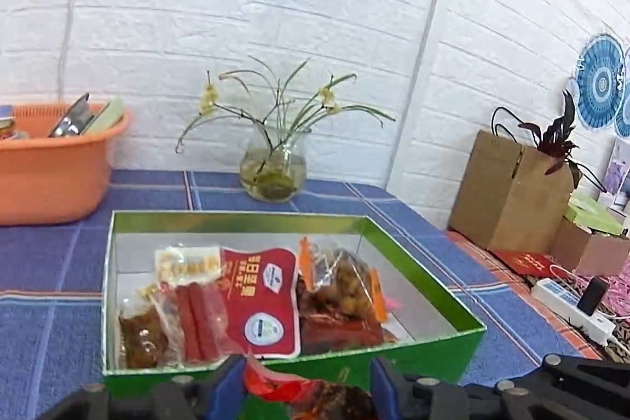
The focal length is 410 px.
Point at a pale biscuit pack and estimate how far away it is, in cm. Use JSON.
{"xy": [187, 265], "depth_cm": 31.7}
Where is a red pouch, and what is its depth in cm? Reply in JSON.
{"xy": [264, 309], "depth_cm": 30.7}
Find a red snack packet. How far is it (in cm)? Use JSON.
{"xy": [321, 404], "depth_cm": 14.6}
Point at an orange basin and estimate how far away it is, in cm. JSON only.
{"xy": [15, 164], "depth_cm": 35.1}
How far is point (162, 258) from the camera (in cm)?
30.5
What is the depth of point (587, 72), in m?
0.927
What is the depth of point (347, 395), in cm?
14.8
